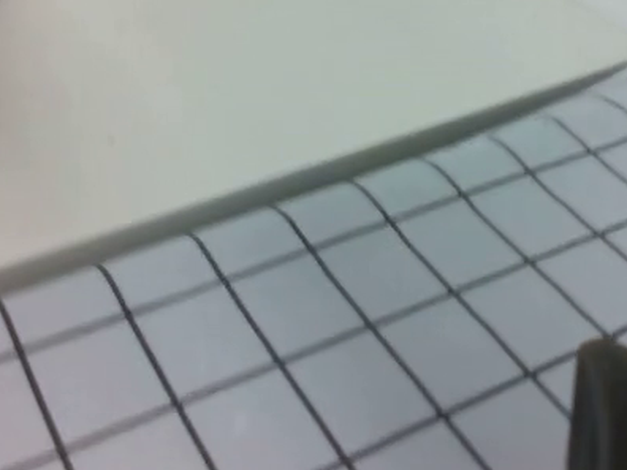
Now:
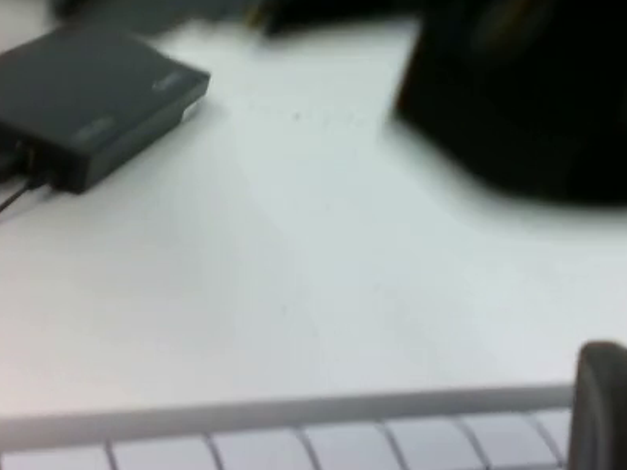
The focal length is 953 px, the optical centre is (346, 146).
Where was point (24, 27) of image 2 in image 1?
out of view
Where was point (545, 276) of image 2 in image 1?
[392, 31]
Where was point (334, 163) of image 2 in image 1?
out of view
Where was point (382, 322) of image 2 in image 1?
[213, 128]
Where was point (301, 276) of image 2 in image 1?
[124, 103]
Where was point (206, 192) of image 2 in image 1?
[15, 39]
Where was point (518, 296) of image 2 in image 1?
[361, 61]
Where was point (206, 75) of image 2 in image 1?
out of view
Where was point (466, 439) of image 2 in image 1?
[292, 225]
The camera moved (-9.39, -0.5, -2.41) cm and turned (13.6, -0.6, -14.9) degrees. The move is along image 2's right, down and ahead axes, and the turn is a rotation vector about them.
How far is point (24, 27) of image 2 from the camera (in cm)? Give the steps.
In image 1: out of view, so can't triangulate
Depth by eye ≈ 73.2 cm
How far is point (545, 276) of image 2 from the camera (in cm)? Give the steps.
In image 1: (392, 31)
Lens distortion: small
Without the rotation = (392, 31) rotated by (-13.6, 0.6, 14.9) degrees = (401, 273)
Parallax in x = 401 − 545 = -144 px
Pixels from centre = 401 − 346 = 55 px
Depth = (focal length × move right − pixels from centre × move ahead) ÷ parallax = (953 × (-9.39) − 55 × (-2.41)) ÷ (-144) = (-8948.67 − (-132.55)) ÷ (-144) = -8816.12 ÷ (-144) = 61.2 cm
